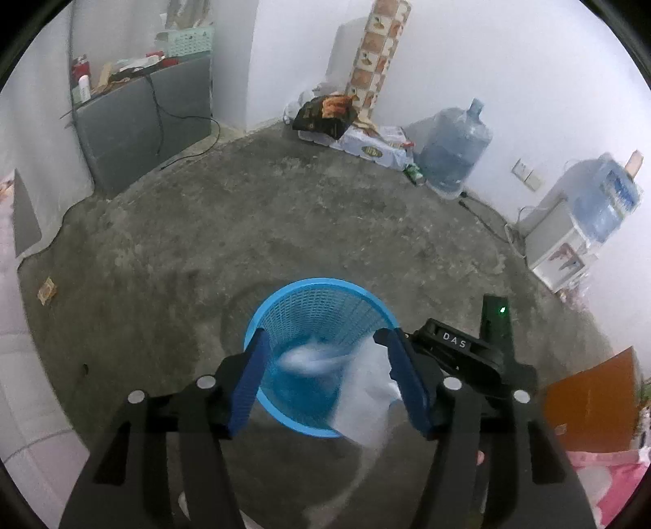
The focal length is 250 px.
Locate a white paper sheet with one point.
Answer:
(366, 395)

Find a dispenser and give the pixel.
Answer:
[570, 244]

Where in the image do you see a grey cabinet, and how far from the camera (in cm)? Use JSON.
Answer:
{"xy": [138, 118], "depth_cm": 55.9}

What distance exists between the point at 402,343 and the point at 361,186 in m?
0.905

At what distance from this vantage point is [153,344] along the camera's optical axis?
483mm

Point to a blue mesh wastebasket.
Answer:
[322, 301]

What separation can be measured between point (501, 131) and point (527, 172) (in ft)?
0.824

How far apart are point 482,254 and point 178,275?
1.087 m

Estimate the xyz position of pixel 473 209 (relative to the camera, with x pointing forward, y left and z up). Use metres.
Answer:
(1.056, -0.732, 0.322)

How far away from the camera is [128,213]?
651 mm

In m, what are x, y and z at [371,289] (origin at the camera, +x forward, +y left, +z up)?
(0.687, -0.128, -0.042)

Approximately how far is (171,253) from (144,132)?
50.4cm

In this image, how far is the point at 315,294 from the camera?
1.421 feet

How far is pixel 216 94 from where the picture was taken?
826 mm

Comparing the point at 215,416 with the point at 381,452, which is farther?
the point at 381,452

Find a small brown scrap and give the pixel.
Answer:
(47,290)

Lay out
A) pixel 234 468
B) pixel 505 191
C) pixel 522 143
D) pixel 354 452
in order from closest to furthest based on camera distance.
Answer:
1. pixel 234 468
2. pixel 354 452
3. pixel 522 143
4. pixel 505 191

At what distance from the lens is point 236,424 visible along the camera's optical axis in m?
0.071

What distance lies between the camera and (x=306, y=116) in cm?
90.5

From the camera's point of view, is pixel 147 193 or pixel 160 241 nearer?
pixel 160 241

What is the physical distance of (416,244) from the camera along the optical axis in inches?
32.35

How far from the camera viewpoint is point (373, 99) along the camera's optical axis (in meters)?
0.981
